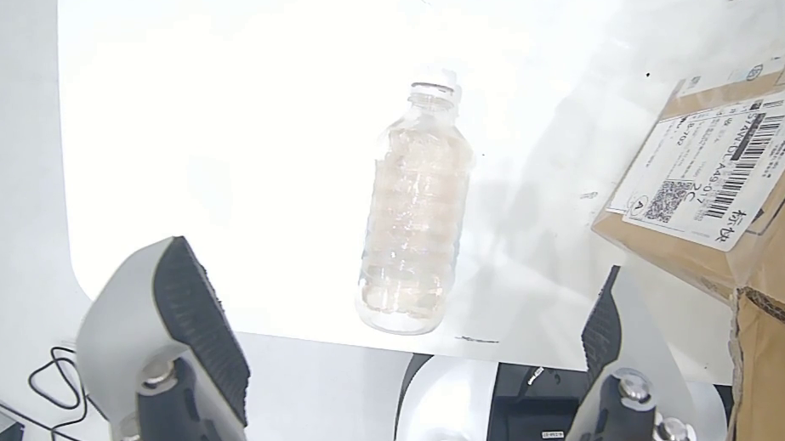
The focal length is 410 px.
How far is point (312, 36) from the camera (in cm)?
29.9
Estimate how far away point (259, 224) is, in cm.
33.1
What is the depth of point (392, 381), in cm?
104.0
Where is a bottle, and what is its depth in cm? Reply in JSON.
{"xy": [422, 161], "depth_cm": 27.0}
